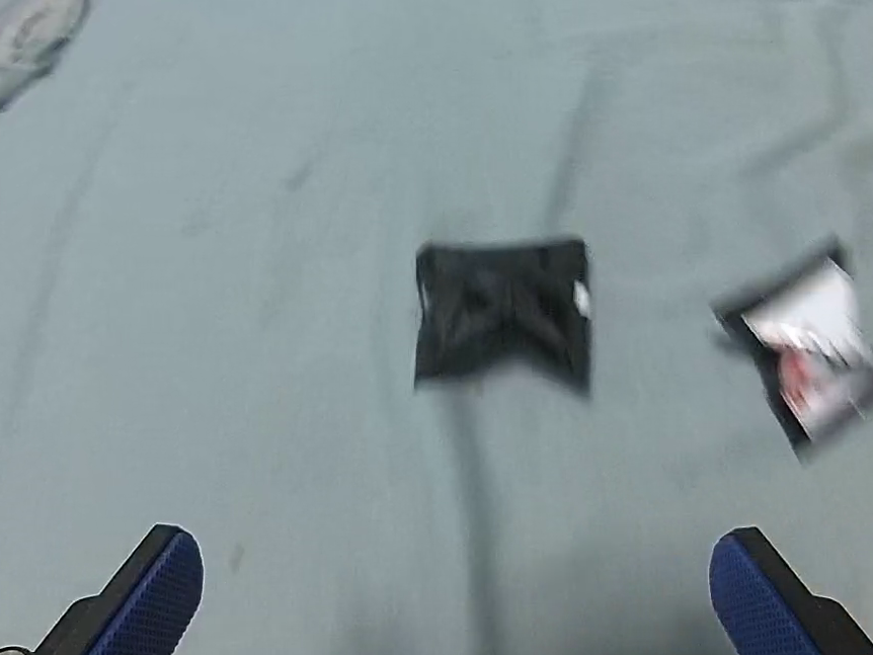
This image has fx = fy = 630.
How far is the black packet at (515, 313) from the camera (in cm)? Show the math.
True size ≈ 5.8 cm
Endpoints: (422, 312), (590, 314)
Size in pixels = √((590 - 422)² + (314 - 312)²) = 168 px
Depth = focal length × true size / size in pixels = 630 × 5.8 / 168 = 21.8 cm
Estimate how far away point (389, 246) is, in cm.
25.2
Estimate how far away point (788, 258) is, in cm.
22.9
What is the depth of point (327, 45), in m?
0.318
